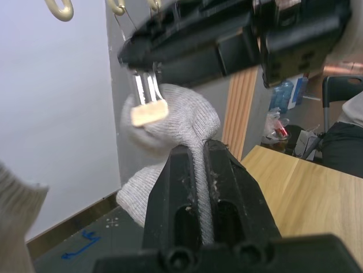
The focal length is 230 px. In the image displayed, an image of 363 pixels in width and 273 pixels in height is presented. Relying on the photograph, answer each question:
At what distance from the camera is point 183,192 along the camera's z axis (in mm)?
69

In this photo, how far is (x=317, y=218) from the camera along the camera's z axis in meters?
0.345

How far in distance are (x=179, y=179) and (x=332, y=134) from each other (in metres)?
1.075

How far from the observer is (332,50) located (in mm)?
91

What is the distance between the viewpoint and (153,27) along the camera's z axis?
98mm

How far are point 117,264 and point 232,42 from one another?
0.293ft

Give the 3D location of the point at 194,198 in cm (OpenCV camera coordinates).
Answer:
(0.4, 1.9, 6.8)

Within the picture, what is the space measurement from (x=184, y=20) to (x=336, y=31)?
0.057 meters

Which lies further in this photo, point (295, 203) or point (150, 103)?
point (295, 203)

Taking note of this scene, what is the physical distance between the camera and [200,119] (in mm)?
108

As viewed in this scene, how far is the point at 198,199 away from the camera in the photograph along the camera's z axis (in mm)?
72

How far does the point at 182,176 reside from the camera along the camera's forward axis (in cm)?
7.6

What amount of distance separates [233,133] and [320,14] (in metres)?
0.349

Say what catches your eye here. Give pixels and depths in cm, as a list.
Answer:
- grey sock (176, 122): 10.4 cm
- clip (147, 102): 10.8 cm

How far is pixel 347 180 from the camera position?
1.451ft

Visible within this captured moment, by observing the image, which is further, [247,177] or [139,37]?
[139,37]

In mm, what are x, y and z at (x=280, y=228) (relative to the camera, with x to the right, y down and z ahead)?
(137, 128, 314)

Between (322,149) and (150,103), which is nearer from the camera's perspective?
(150,103)
